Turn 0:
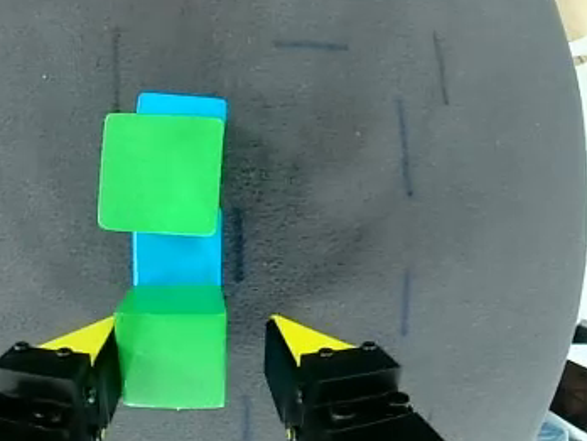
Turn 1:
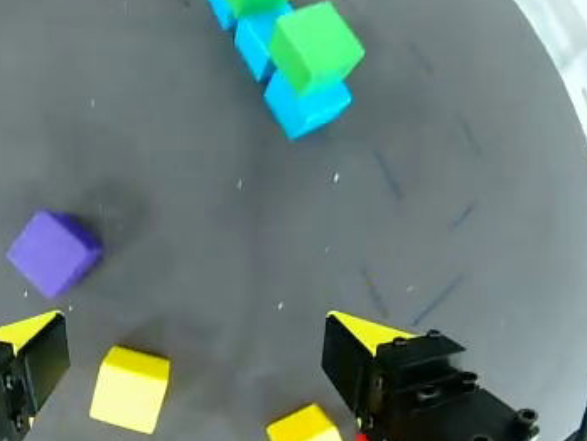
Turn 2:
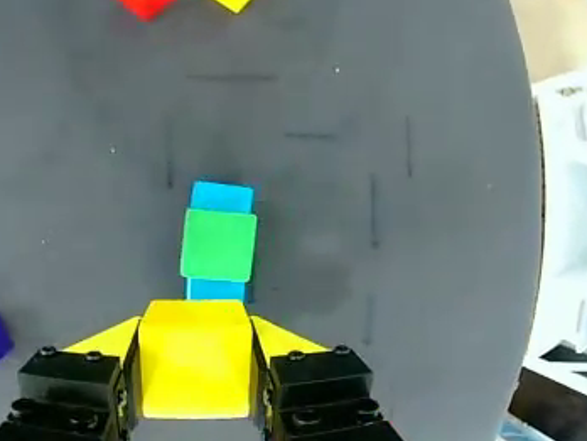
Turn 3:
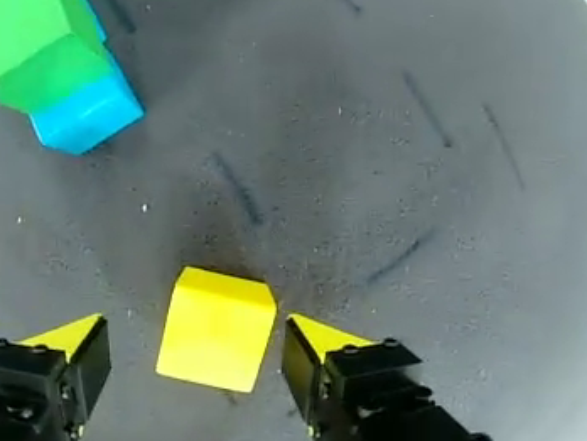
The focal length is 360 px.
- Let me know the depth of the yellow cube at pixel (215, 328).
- 9.7 centimeters.
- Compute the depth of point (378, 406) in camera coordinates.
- 7.0 centimeters.
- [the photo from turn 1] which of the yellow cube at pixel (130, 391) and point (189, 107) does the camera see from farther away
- Point (189, 107).
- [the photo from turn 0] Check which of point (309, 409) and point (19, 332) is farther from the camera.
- Point (19, 332).
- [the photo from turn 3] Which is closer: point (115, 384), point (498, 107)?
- Point (115, 384).
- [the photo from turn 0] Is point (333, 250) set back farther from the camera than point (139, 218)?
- Yes.
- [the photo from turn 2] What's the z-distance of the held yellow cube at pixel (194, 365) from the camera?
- 8.4 centimeters.
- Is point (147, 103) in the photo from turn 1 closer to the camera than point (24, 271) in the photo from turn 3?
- No.
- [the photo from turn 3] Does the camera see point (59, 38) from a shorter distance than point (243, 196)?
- Yes.
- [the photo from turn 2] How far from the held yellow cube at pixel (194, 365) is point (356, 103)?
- 19.2 centimeters.
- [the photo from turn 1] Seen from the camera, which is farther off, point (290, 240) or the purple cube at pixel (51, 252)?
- Point (290, 240).
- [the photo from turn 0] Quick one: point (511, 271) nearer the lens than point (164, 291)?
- No.
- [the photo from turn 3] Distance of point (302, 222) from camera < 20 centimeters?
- Yes.
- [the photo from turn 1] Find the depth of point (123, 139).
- 16.4 centimeters.
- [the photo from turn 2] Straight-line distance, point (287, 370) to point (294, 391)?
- 0.6 centimeters.
